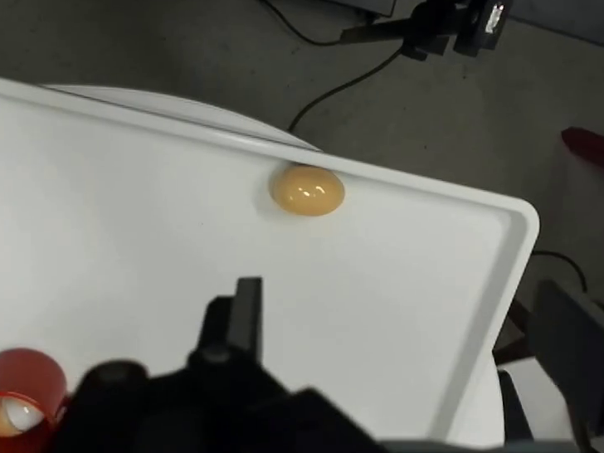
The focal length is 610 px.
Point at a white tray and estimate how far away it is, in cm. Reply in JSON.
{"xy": [45, 215], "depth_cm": 54.9}
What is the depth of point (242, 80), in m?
1.34
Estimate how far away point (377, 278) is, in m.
0.62
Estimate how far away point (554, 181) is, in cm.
151.9
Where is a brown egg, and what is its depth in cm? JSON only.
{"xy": [306, 186], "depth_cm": 53.9}
